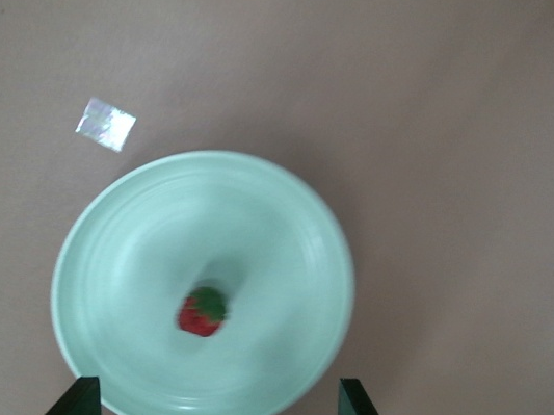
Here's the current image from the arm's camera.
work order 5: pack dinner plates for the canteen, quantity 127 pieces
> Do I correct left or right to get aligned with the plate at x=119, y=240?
left
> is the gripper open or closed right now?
it's open, with its two fingers spread wide apart.
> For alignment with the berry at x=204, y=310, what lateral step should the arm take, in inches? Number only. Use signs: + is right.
-0.7
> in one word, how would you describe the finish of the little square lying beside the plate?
shiny
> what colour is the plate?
the plate is a pale mint green.
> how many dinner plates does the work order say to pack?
127 pieces
